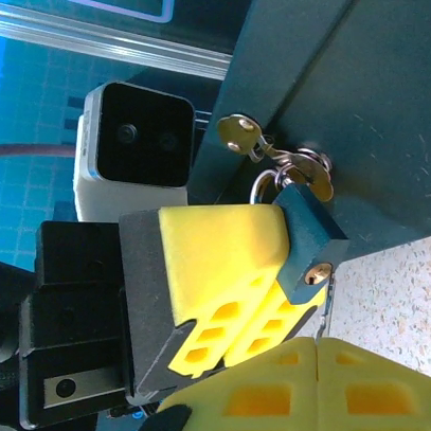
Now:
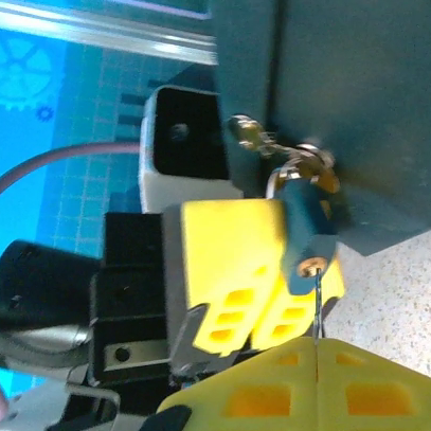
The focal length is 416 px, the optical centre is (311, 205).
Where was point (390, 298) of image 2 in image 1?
[355, 310]
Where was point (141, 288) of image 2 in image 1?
[86, 311]
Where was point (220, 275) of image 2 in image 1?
moved
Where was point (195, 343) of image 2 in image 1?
moved
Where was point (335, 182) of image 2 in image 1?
moved
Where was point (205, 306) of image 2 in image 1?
moved
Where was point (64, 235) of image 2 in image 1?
[0, 248]
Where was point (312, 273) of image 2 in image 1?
moved
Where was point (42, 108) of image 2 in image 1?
out of view
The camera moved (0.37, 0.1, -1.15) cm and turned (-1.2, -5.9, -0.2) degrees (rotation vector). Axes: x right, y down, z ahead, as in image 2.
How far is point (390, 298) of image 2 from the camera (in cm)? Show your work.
In image 1: (355, 310)
Lens distortion: small
With the camera's turn undone = (355, 310) rotated by (1.2, 5.9, 0.2) degrees = (398, 303)
Disparity in x = 398 - 390 = 8 px, too small to triangulate
Estimated depth ≈ 29.4 cm
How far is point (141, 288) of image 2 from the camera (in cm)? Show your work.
In image 1: (86, 311)
Lens distortion: small
With the camera's turn undone = (86, 311) rotated by (1.2, 5.9, 0.2) degrees = (139, 296)
Disparity in y = 296 - 288 = 8 px, too small to triangulate
Estimated depth ≈ 16.8 cm
